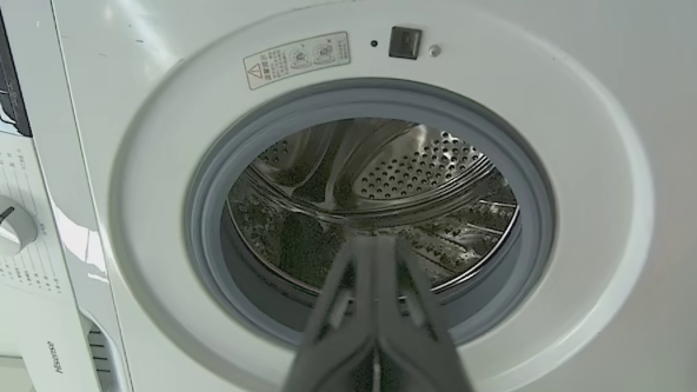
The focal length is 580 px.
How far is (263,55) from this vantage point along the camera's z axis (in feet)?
1.446

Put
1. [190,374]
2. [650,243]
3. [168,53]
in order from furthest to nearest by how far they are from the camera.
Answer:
[190,374] > [650,243] > [168,53]

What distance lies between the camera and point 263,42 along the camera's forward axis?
433 mm

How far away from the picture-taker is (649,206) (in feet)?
1.615

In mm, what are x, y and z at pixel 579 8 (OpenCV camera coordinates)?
(156, -127, 393)

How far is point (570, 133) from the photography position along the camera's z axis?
1.541 ft

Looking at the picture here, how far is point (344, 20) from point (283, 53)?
0.053 metres

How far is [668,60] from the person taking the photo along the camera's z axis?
414 millimetres

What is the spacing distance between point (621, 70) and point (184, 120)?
334mm

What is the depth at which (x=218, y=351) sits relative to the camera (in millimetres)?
650

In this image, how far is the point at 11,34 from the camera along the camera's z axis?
16.88 inches

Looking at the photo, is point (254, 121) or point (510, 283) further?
point (510, 283)

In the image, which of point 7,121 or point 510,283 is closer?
point 7,121

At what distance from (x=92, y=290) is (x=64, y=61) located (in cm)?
24.3

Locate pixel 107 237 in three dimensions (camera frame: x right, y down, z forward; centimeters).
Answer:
(-21.7, 3.7, 53.1)

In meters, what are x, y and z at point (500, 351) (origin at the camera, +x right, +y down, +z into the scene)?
(0.167, 0.170, 0.632)

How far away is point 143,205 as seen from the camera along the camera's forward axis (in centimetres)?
52.4

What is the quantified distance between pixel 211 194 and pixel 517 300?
0.319 metres

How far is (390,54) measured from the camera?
0.436 m

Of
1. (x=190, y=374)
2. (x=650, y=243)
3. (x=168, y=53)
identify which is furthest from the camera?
(x=190, y=374)

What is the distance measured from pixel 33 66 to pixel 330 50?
8.65 inches

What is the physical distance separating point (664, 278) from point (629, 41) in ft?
0.822

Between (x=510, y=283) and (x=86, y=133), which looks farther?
(x=510, y=283)
